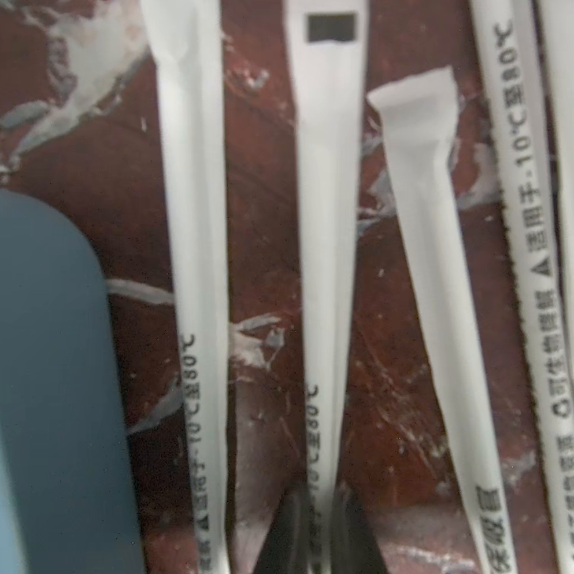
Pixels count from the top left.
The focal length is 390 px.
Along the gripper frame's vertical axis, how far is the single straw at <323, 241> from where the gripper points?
2.3 inches up
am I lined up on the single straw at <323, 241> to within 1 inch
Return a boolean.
false
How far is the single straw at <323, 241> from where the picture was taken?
3.3 inches
